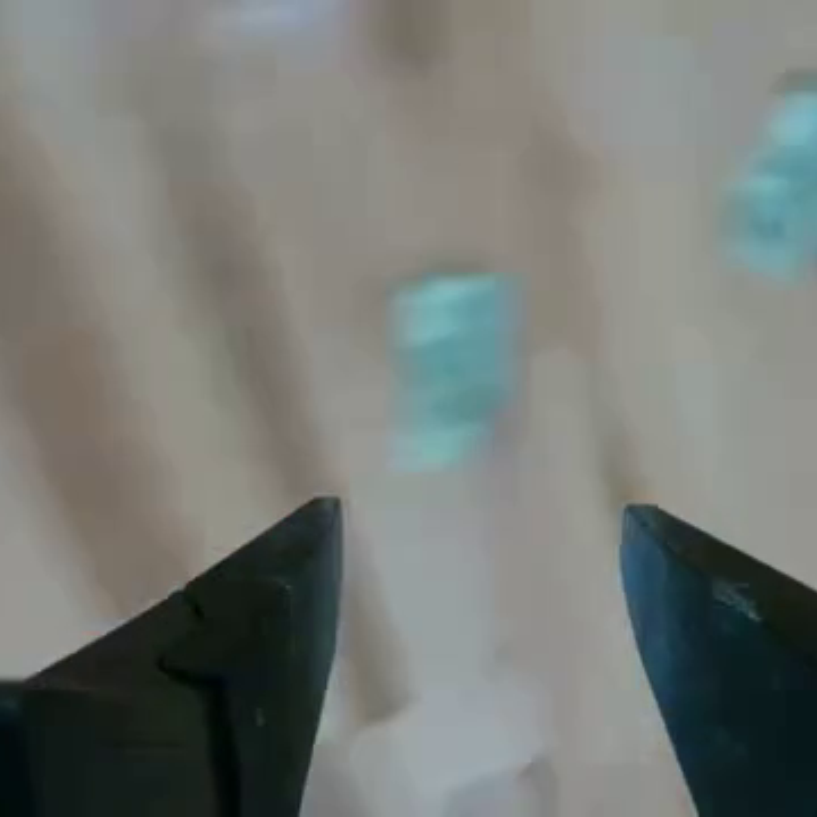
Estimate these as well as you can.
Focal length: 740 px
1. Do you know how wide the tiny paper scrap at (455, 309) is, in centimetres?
3.8 centimetres
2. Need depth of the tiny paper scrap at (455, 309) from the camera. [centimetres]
23.7 centimetres, roughly.
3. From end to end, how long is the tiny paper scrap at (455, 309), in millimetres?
Somewhere around 63 millimetres.
